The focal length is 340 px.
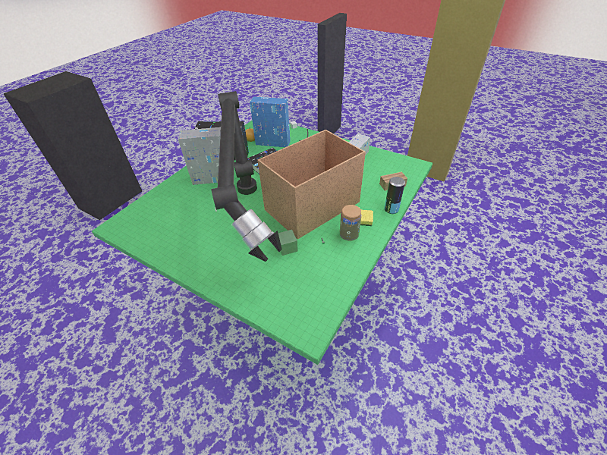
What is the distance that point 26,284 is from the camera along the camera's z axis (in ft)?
6.198

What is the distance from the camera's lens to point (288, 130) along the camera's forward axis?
1.554 metres

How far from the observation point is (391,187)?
1.159 metres

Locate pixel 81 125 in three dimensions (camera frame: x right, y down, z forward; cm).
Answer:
(-127.0, -58.4, 194.2)

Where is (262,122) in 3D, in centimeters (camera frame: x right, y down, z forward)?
(-18.1, -46.7, 151.0)

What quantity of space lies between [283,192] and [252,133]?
0.628 meters

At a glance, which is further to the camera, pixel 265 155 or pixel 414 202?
pixel 414 202

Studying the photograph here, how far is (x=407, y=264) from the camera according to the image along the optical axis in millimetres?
1921

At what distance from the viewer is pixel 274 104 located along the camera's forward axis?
143.9cm

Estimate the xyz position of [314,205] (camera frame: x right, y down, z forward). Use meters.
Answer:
(0.036, -0.071, 1.114)

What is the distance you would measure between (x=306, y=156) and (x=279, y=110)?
1.093ft

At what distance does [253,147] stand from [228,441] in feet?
4.062

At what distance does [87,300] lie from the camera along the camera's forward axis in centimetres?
180.3

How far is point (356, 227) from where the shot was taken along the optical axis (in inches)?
43.35

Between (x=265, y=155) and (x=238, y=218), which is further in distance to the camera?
(x=265, y=155)

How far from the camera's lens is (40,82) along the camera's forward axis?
1869 millimetres

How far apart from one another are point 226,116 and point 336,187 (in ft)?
1.437

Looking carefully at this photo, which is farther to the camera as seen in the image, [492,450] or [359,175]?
[492,450]

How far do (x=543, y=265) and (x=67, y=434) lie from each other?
2416 mm

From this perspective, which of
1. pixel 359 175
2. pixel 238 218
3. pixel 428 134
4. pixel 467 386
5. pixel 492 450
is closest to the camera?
pixel 238 218

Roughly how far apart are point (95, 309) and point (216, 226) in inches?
40.80

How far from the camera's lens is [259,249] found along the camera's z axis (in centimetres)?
98.4

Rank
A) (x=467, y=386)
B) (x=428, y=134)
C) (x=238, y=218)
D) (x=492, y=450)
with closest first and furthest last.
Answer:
(x=238, y=218), (x=492, y=450), (x=467, y=386), (x=428, y=134)
